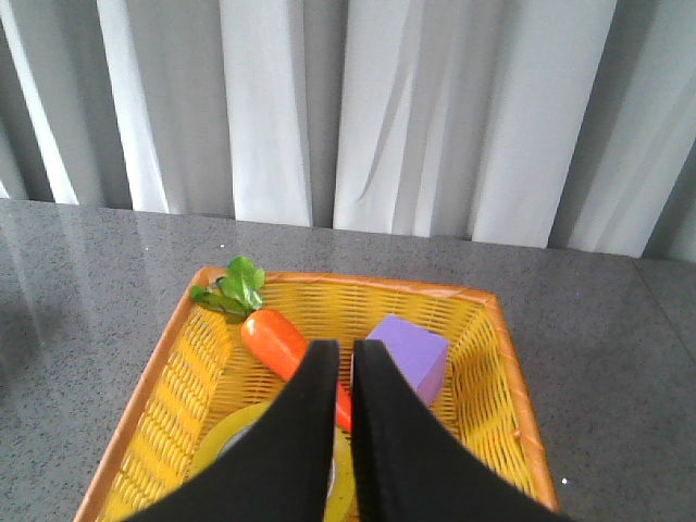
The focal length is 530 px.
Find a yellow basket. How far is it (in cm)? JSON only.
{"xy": [201, 375], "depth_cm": 45.5}
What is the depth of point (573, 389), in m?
0.508
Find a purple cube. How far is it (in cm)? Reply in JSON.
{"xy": [417, 348], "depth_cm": 44.0}
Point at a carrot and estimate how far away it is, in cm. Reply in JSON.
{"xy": [272, 337], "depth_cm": 45.7}
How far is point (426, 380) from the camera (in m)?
0.425
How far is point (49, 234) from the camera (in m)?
0.657
